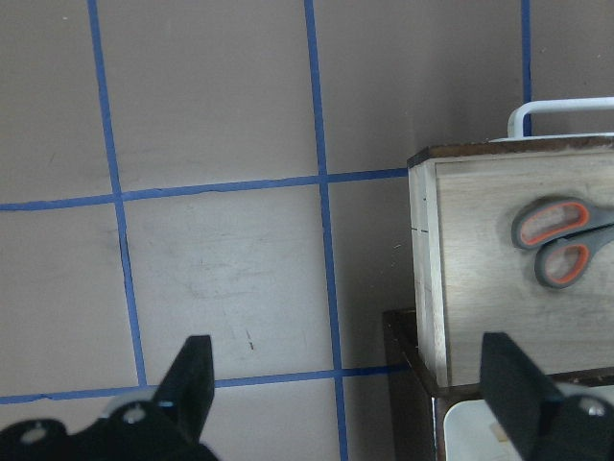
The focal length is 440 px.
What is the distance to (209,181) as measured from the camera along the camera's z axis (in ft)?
1.695

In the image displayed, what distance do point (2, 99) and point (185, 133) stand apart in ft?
0.701

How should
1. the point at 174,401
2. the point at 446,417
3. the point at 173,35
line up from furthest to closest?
the point at 173,35, the point at 446,417, the point at 174,401

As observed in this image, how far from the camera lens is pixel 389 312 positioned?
1.731 ft

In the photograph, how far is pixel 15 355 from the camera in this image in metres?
0.528

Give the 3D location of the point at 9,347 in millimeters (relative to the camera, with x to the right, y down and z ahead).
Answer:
(-358, 137, 527)

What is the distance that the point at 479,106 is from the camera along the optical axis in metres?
0.514

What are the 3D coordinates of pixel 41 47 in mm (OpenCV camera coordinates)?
(-305, -210, 505)

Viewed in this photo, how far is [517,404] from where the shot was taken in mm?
119

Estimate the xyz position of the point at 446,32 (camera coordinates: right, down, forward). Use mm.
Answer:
(156, -228, 506)

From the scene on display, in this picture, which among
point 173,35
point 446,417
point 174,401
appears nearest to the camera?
point 174,401

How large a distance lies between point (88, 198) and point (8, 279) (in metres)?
0.136

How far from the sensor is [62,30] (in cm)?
50.3

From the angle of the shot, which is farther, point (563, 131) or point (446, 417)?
point (563, 131)

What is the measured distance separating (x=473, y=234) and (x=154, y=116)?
369 mm

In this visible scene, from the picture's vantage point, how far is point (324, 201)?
0.519m

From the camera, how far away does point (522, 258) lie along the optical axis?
39.5cm

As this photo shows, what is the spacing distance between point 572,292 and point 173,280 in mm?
416

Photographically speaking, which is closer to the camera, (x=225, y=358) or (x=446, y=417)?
(x=446, y=417)

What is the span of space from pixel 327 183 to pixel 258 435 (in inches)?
12.32

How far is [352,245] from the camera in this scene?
1.718 feet

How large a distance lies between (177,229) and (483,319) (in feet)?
1.126

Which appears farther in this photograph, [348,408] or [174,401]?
[348,408]
